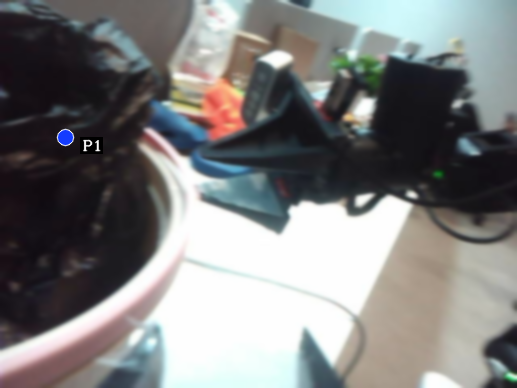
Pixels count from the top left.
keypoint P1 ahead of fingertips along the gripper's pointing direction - 7.2 cm.
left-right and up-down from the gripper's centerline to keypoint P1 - Left: 7.0 cm, up: 2.9 cm.
